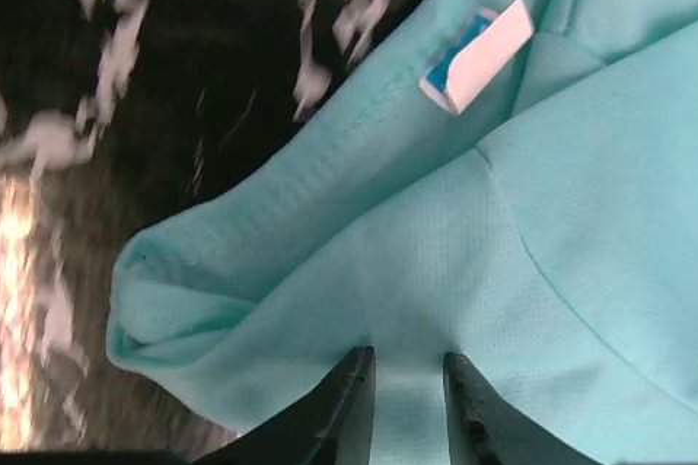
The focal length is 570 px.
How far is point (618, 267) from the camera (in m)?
0.16
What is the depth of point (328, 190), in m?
0.14
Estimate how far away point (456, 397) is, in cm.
11.4
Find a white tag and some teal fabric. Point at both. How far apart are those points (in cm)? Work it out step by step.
White tag: pixel (493, 41), depth ≈ 13.5 cm
Teal fabric: pixel (638, 231), depth ≈ 16.0 cm
Difference in the image plane ≈ 6.2 cm
Depth difference = 16.0 − 13.5 = 2.5 cm
Total distance = √(difference in the image plane² + depth difference²) = √(6.2² + 2.5²) = 6.7 cm
